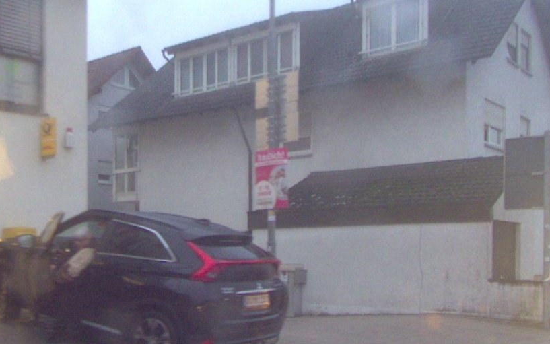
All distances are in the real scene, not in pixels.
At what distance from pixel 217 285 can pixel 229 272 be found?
16.6 inches

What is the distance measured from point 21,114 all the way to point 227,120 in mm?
13029

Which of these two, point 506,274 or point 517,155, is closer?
point 517,155

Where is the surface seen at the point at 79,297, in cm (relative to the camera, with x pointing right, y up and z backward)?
(-237, -146, -784)

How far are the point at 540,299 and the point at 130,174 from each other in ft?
55.8

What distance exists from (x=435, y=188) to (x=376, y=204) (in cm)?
146

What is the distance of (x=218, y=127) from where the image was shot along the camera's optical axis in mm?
24762

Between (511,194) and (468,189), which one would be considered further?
(468,189)

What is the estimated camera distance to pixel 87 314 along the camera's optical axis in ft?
24.5

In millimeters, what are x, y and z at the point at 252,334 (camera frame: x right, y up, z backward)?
(-236, -1687, -7178)

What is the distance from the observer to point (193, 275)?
6.92 metres

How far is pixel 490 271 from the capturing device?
16.1 metres

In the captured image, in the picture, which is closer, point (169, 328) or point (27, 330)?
point (169, 328)

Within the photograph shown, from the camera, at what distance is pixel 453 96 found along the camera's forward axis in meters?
20.2

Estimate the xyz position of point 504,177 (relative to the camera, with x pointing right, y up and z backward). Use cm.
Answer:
(528, -19, -1724)

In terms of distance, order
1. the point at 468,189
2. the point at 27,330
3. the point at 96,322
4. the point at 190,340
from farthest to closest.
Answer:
the point at 468,189, the point at 27,330, the point at 96,322, the point at 190,340

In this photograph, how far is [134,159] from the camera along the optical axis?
94.1ft

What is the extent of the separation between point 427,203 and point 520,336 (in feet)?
15.8

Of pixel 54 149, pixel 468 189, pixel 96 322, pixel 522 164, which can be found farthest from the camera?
pixel 468 189

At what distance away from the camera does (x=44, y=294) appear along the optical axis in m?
7.26

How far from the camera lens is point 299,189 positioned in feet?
67.7

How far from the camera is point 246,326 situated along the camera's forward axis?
7.13m

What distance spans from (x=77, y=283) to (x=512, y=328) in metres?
9.31
